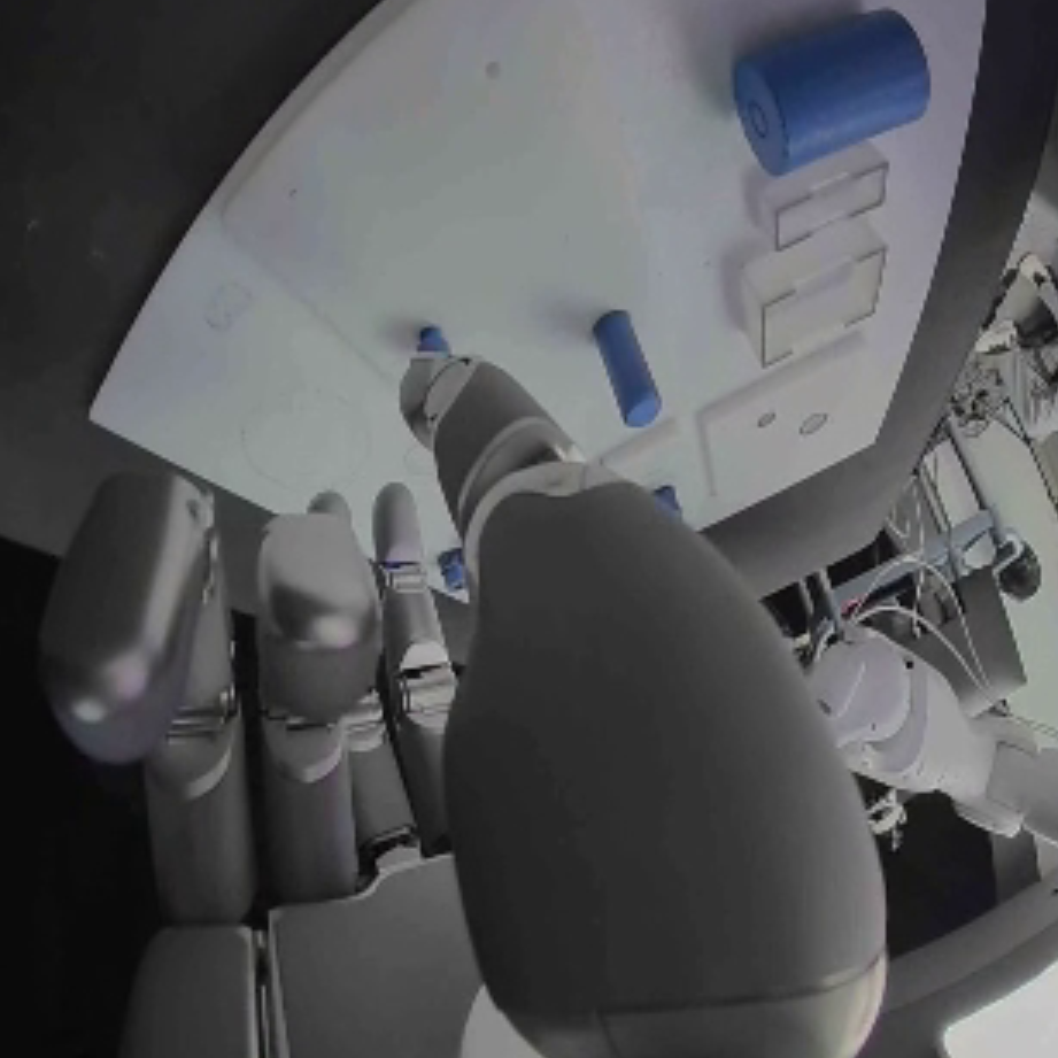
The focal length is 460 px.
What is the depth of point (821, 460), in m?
0.328
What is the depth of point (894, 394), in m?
0.277
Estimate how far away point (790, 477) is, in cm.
34.2
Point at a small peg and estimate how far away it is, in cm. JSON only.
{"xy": [628, 363], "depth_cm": 15.9}
